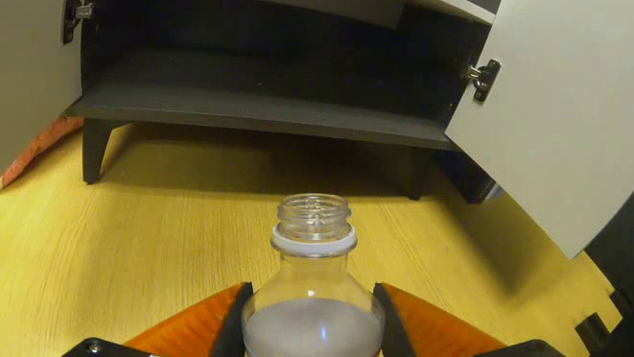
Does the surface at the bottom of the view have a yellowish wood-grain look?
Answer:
Yes, the surface has a yellowish wood-grain look.
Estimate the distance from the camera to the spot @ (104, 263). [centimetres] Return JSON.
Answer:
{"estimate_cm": 23.5}
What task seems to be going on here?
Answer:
Moving a bottle near an open cabinet
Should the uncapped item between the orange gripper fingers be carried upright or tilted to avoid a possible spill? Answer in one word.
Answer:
Upright
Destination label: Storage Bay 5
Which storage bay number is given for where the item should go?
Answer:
The item should go to storage bay 5.
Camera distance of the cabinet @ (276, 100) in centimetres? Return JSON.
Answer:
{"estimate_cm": 33.8}
